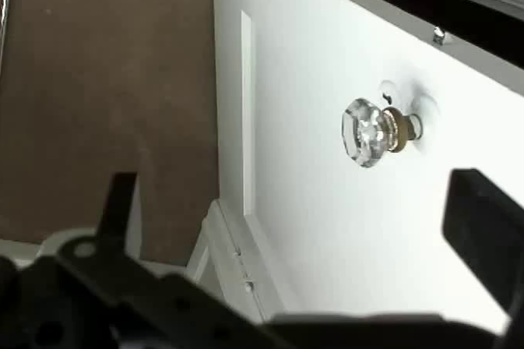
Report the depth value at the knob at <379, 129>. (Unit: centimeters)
44.5 centimeters.
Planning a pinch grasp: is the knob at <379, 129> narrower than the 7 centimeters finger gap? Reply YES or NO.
YES.
